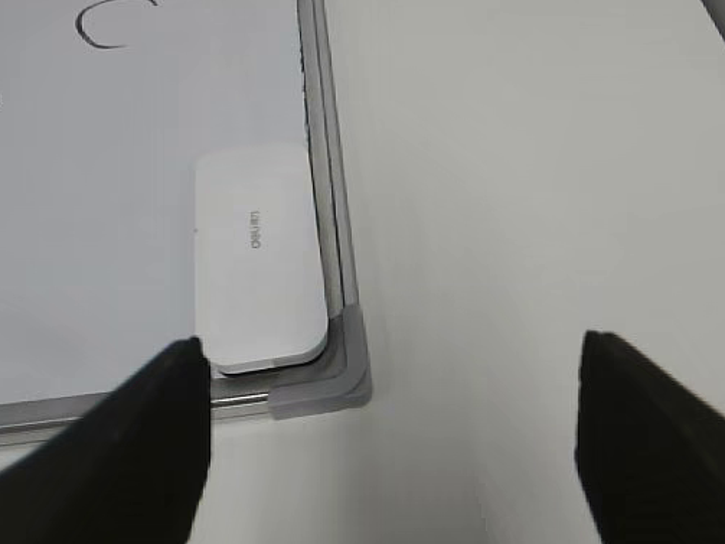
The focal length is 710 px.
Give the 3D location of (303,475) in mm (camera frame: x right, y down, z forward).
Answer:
(-27, 92, 330)

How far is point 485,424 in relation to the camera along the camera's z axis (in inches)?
13.36

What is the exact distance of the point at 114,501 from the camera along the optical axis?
0.286ft

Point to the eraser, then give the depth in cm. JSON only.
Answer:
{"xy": [258, 261], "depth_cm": 36.5}

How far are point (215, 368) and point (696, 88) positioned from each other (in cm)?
35.6

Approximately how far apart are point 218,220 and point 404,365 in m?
0.123

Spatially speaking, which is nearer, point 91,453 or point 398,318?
point 91,453

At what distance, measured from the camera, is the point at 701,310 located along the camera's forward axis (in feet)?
1.201

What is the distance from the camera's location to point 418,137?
443mm

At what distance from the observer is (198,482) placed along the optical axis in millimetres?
116

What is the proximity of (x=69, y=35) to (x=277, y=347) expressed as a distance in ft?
0.994

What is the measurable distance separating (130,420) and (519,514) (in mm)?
259

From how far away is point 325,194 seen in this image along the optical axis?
1.343 ft

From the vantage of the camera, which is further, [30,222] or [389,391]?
[30,222]

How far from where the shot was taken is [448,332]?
36.7 centimetres

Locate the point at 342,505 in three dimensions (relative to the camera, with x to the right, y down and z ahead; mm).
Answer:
(-9, 104, 322)

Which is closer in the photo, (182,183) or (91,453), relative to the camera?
(91,453)

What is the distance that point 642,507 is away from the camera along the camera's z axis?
93mm
